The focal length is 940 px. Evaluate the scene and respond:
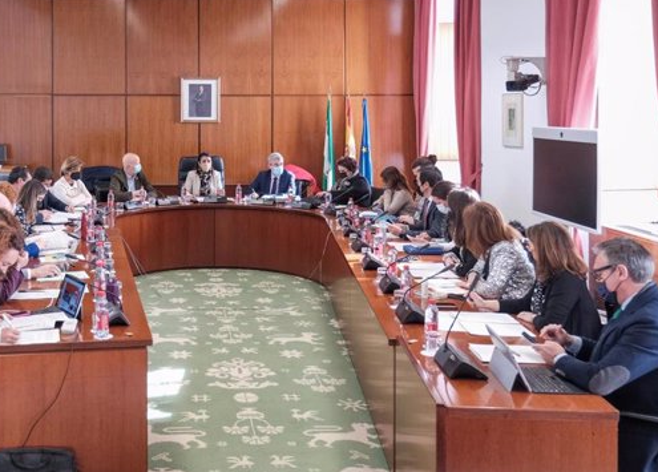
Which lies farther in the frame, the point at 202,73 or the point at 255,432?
the point at 202,73

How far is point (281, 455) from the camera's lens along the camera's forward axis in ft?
14.5

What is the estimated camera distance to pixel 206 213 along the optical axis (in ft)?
32.0

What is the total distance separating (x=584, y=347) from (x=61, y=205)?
20.0 feet

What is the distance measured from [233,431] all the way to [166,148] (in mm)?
7581

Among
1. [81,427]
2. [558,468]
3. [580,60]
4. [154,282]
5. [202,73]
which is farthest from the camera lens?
[202,73]

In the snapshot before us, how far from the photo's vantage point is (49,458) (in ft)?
12.1

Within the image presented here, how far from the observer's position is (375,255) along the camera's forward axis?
20.8 ft

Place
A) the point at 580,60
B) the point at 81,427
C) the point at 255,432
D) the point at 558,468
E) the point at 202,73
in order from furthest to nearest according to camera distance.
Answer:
the point at 202,73, the point at 580,60, the point at 255,432, the point at 81,427, the point at 558,468

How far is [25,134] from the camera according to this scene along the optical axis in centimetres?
1171

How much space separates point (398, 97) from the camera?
12039 millimetres

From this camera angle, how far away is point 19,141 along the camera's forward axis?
38.4 ft

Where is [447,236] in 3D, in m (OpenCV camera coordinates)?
(0.88, 0.00, 7.06)

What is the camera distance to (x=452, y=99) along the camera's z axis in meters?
11.9

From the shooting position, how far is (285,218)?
9.52 meters

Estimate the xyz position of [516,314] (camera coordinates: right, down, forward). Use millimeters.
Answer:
(908, 381, 4605)

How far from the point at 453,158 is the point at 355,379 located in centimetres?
678

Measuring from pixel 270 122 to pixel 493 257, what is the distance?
24.3 feet

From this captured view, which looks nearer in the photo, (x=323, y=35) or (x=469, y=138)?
(x=469, y=138)

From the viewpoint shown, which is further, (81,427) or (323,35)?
(323,35)

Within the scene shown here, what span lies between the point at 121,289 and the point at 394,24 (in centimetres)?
776

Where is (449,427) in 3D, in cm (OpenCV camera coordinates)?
(38, 60, 297)

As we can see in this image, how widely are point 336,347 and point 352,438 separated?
1863 mm
